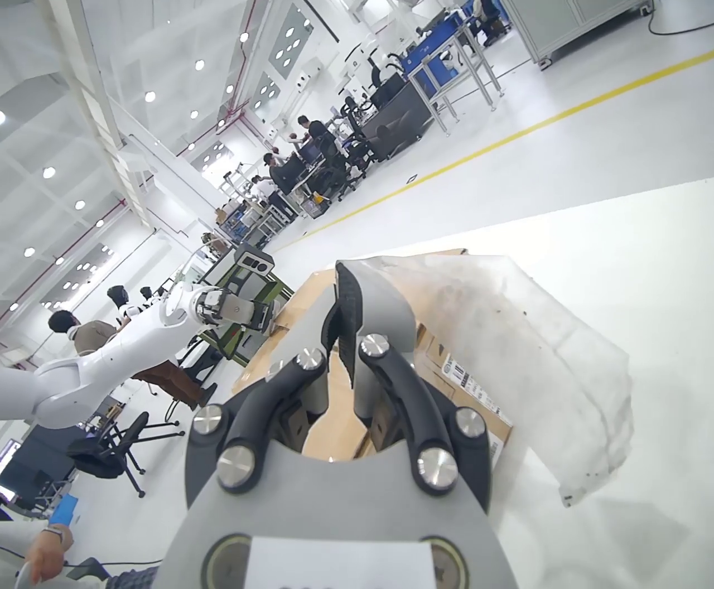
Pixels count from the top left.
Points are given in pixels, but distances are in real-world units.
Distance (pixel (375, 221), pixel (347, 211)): 108.7 cm
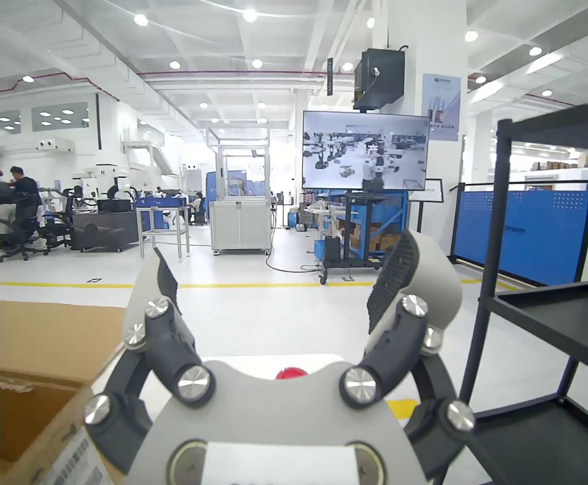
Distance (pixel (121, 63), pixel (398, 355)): 593.9 cm
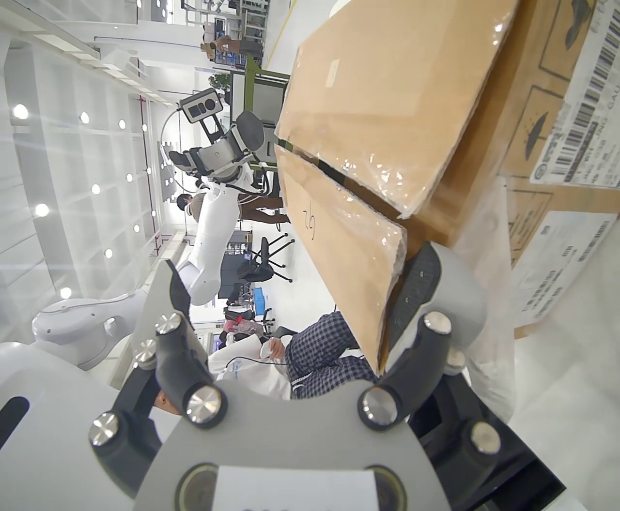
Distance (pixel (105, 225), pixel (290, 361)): 552.2 cm
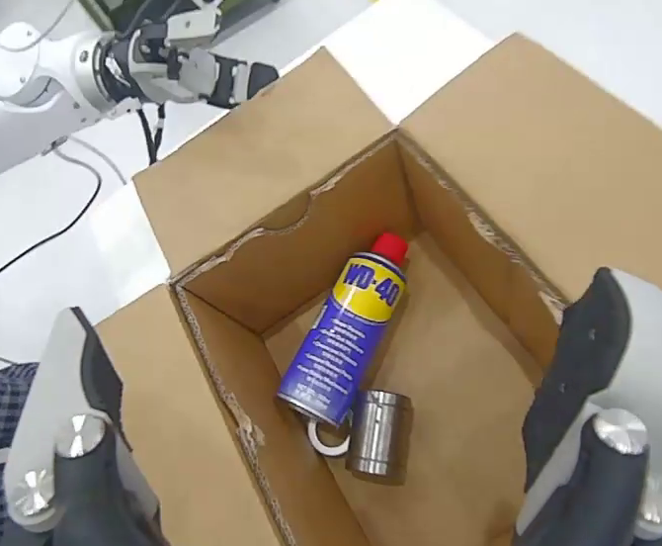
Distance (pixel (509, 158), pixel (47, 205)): 171.3 cm
